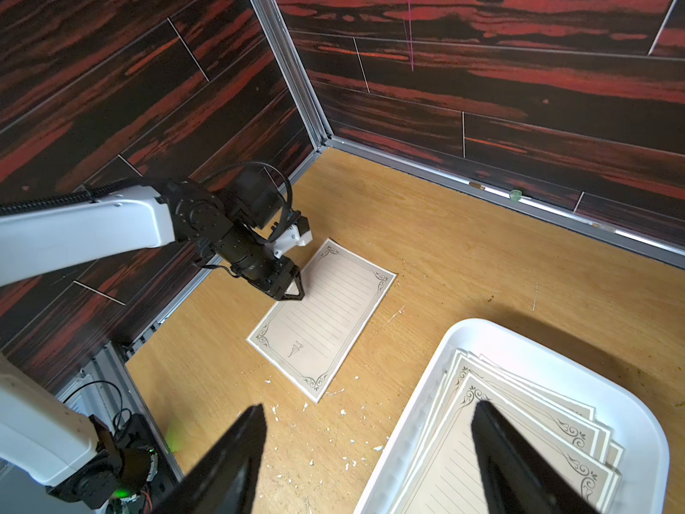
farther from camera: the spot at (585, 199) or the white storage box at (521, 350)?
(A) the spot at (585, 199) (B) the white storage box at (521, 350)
(A) the spot at (585, 199)

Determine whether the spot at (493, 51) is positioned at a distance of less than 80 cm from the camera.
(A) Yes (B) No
(A) Yes

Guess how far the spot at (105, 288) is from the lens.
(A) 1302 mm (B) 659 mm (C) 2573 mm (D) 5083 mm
(B) 659 mm

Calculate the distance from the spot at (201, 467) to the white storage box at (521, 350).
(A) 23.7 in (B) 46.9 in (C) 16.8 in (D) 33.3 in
(C) 16.8 in

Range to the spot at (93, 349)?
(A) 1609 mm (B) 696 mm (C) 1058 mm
(B) 696 mm

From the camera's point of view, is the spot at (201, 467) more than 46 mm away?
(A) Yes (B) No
(A) Yes

